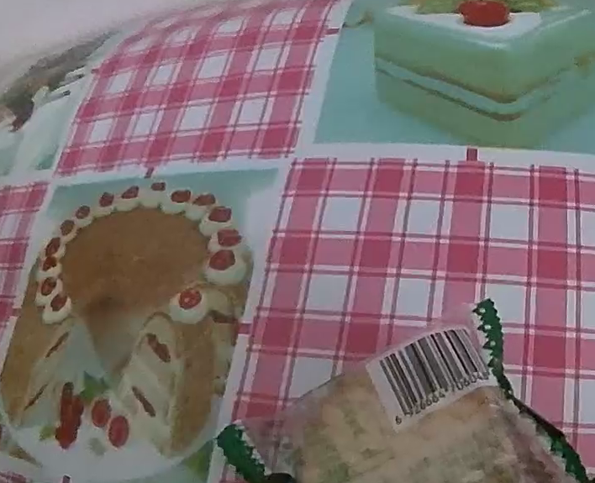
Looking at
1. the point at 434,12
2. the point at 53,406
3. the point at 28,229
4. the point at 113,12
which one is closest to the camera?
the point at 53,406

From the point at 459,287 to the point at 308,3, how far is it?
15.4cm

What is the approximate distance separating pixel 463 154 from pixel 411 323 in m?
0.061

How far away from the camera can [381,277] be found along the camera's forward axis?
0.150 meters

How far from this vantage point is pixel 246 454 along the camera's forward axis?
13.3cm

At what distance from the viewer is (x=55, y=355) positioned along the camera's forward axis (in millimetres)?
180

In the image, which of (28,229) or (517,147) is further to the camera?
(28,229)

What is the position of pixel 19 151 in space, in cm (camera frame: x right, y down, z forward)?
(-15.2, -5.4, 24.8)

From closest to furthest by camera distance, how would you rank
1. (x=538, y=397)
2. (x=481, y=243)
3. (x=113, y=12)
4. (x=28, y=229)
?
(x=538, y=397) < (x=481, y=243) < (x=28, y=229) < (x=113, y=12)

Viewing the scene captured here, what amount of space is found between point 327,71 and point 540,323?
0.408 feet

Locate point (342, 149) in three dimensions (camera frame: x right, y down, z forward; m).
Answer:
(0.014, -0.032, 0.177)

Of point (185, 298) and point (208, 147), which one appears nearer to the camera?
point (185, 298)

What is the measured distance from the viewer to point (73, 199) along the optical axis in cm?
21.4

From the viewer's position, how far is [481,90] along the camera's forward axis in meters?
0.170

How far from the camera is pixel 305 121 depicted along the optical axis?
18.8 centimetres

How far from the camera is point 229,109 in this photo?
204mm

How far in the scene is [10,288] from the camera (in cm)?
20.8

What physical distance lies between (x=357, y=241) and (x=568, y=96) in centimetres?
9.0

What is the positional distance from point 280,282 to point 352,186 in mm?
39

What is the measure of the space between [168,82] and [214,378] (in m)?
0.138

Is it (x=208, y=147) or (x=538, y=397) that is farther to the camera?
(x=208, y=147)

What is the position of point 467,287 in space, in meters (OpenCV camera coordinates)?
(0.048, 0.013, 0.139)

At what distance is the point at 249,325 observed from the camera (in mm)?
157
